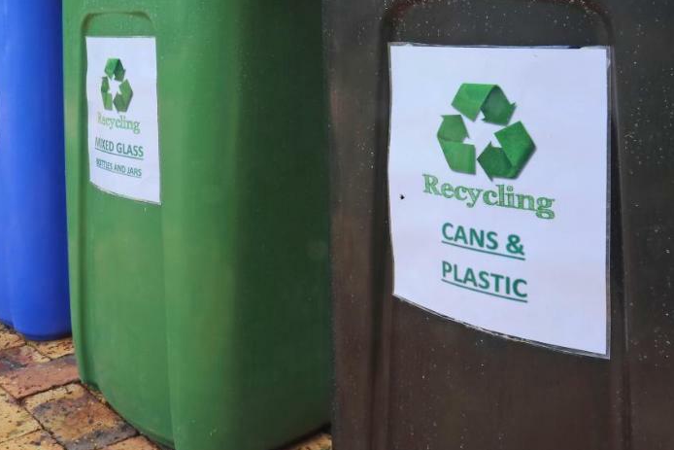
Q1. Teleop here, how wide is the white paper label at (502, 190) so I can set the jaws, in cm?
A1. 23 cm

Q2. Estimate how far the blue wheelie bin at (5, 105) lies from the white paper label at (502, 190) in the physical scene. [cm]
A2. 125 cm

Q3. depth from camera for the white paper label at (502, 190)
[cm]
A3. 118 cm

